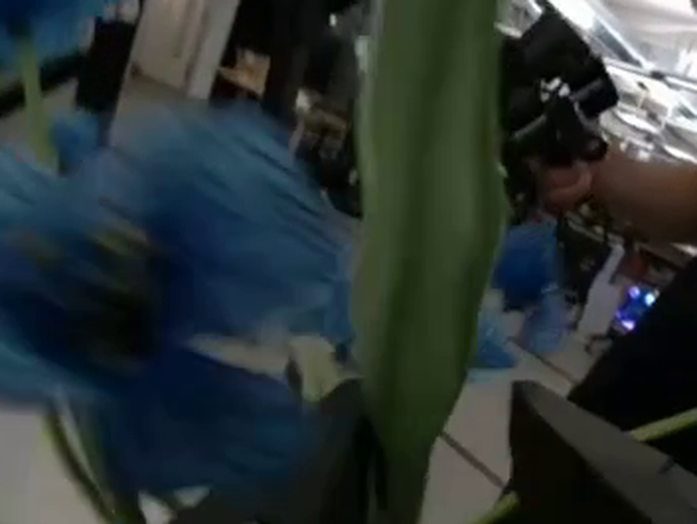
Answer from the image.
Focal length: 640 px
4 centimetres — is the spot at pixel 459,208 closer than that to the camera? no
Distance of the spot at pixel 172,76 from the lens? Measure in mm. It's roughly 5488 millimetres from the lens.
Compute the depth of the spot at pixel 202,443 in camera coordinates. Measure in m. 0.136 metres from the camera.
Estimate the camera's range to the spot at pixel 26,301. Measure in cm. Its depth is about 13.8 centimetres.
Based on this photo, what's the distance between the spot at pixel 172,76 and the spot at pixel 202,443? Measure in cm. Roughly 575.3 centimetres in a straight line.
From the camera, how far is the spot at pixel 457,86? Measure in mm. Approximately 82 millimetres.
